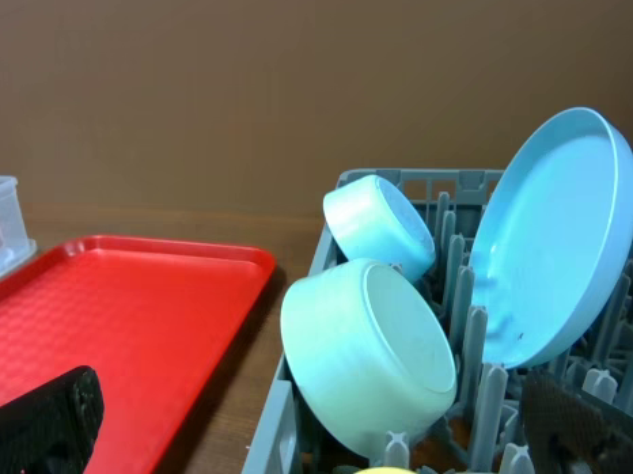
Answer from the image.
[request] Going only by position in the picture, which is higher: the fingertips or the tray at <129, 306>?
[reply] the tray at <129, 306>
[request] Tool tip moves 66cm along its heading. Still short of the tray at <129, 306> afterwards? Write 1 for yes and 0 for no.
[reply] 0
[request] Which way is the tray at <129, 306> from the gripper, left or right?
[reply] left
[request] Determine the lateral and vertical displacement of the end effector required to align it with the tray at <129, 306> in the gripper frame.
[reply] left: 19.1cm / down: 19.4cm
